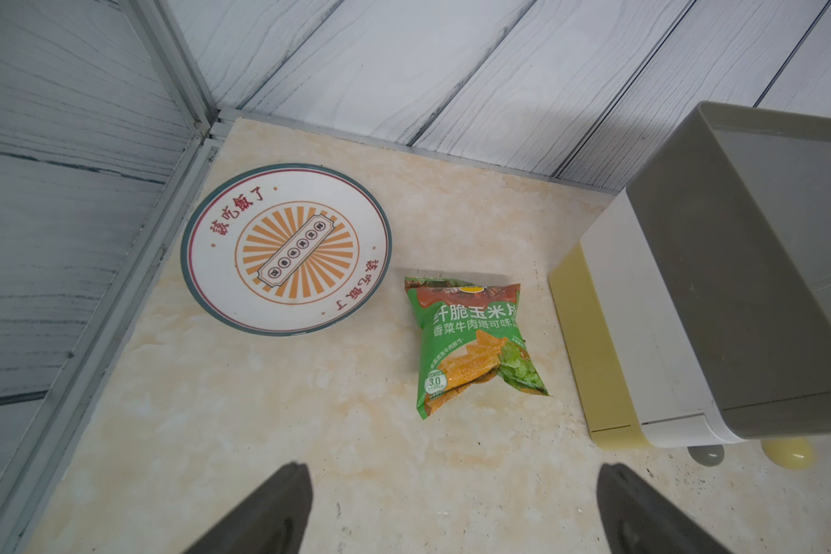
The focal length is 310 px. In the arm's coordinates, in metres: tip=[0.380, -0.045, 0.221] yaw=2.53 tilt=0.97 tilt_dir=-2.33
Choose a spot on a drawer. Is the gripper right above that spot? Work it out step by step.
Drawer: pixel (741, 270)
Going straight down, the gripper lands at: (395, 471)
Offset right in the image ≈ 0.182 m
Offset up in the image ≈ 0.099 m
Image right, in the arm's axes = (cos(yaw), sin(yaw)) = (cos(2.53), sin(2.53)) = (-0.819, 0.574)
Image up, in the arm's axes = (-sin(yaw), cos(yaw)) = (-0.574, -0.819)
Move = offset right × image right + offset up × image up = 0.182 × (-0.819, 0.574) + 0.099 × (-0.574, -0.819) = (-0.206, 0.023) m
New position = tip + move = (0.380, -0.045) + (-0.206, 0.023) = (0.174, -0.022) m
Length of the move = √((-0.206)² + 0.023²) = 0.207 m
Lined up (within 0.02 m)? 0.207 ≥ 0.02, so no
